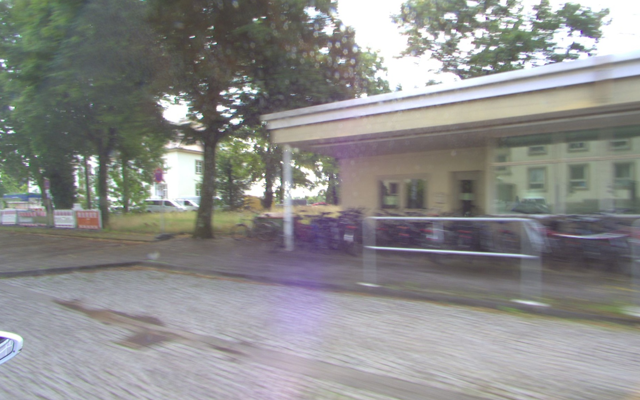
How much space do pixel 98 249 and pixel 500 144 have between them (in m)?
13.1

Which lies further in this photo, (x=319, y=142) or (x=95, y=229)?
(x=95, y=229)

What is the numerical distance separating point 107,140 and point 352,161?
17937 millimetres

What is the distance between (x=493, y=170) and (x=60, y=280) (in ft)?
34.7

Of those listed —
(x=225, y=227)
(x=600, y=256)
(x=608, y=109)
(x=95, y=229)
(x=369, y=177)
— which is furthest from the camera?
(x=95, y=229)

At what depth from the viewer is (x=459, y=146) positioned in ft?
35.2

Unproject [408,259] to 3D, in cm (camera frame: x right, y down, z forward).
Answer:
(211, 136, 806)

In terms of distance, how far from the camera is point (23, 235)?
55.9ft

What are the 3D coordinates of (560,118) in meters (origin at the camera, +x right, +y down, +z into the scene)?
(4.88, -1.59, 6.86)

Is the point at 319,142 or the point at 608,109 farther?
the point at 319,142

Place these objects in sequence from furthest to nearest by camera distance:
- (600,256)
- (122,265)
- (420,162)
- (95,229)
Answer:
(95,229)
(420,162)
(122,265)
(600,256)

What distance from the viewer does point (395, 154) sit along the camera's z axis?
480 inches

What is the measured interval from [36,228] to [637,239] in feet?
83.6

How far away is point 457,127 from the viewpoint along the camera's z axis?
309 inches

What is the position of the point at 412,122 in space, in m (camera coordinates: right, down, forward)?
(2.13, -1.72, 7.86)

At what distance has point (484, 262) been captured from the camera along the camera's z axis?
7.48 m

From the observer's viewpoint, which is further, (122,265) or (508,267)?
(122,265)

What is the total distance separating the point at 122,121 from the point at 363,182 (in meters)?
9.38

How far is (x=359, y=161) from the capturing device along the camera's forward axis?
509 inches

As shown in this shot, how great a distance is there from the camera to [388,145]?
1038cm

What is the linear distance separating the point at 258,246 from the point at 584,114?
8.72 metres

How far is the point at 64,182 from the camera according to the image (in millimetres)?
27053

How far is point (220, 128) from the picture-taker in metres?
14.0
